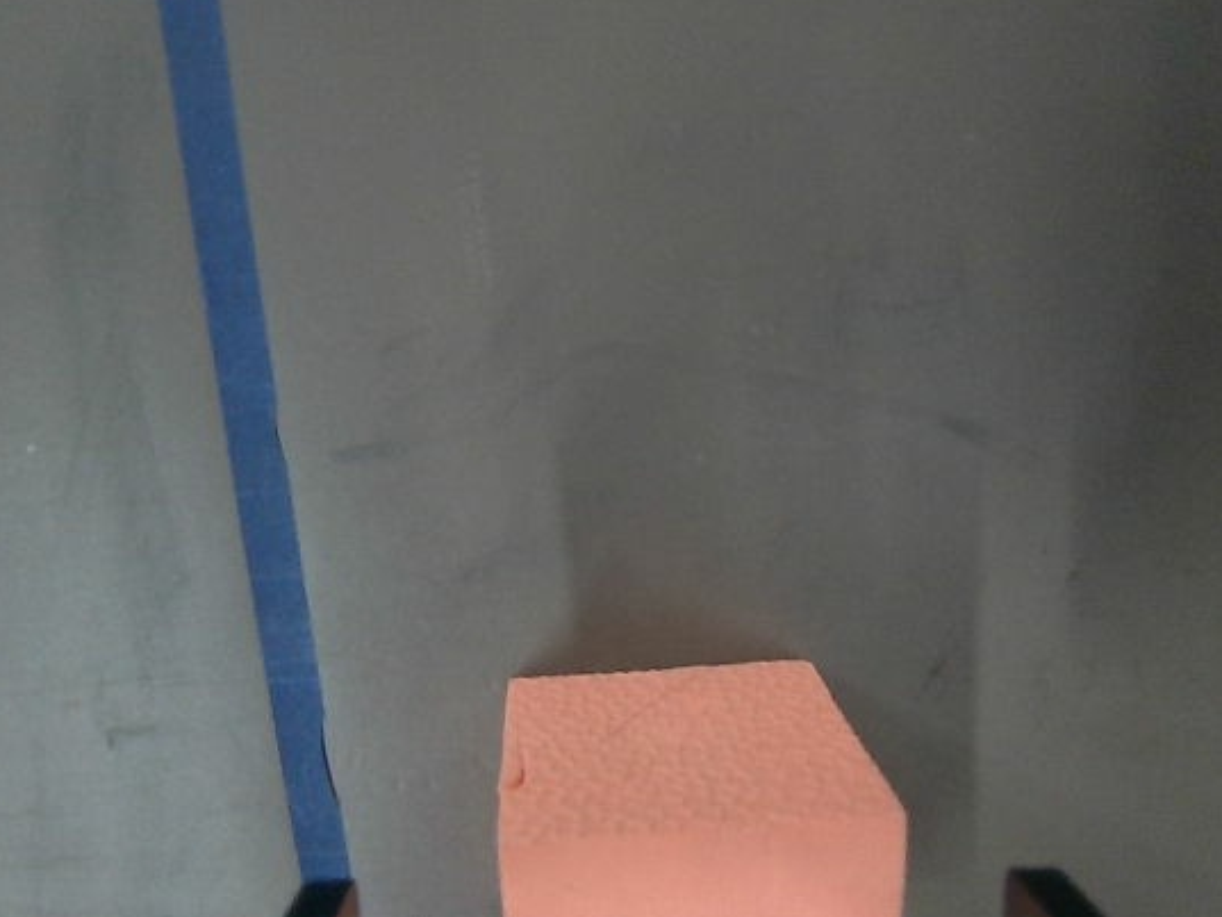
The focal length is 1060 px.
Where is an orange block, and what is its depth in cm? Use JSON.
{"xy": [692, 868], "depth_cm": 15.0}
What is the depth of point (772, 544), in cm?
20.1
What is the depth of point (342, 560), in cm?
19.8
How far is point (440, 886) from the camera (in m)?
0.216
